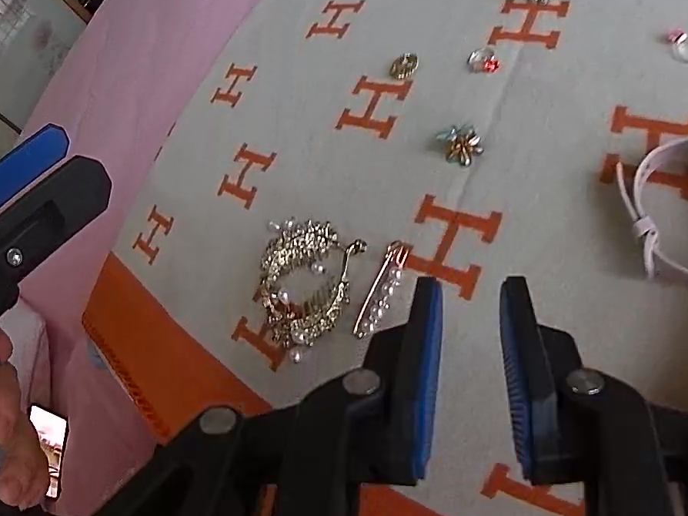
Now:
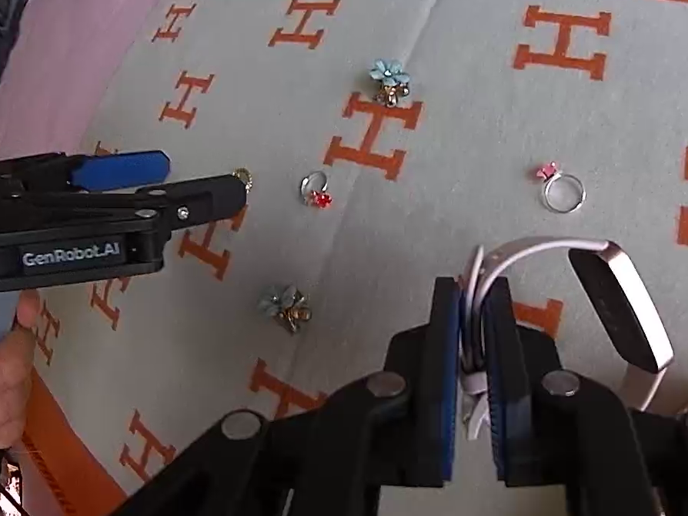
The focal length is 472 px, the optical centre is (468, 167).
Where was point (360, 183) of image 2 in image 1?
[524, 53]
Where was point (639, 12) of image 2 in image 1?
out of view
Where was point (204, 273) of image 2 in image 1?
[365, 137]
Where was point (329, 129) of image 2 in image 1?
[490, 22]
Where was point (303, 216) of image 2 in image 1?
[472, 79]
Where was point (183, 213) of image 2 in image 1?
moved
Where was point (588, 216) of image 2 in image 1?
out of view
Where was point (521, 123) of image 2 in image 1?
[649, 10]
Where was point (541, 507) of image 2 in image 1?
out of view
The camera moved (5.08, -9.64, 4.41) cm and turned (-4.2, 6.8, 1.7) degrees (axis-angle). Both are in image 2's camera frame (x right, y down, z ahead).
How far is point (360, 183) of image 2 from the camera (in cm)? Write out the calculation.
Match in image 1: (524, 53)
Lens distortion: small
Corrected for the turn = (524, 53) rotated by (4.2, -6.8, -1.7) degrees = (464, 16)
Parallax in y = 16 - 183 = -167 px
Pixels from centre = 16 - 167 = -151 px
Depth = (focal length × move down - pixels from centre × move ahead) / parallax = (472 × (-9.64) - (-151) × 4.41) / (-167) = (-4550.08 - (-665.91)) / (-167) = -3884.17 / (-167) = 23.3 cm
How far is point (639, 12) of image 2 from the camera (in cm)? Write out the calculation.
Match in image 1: out of view, so can't triangulate
Depth by eye ≈ 22.8 cm
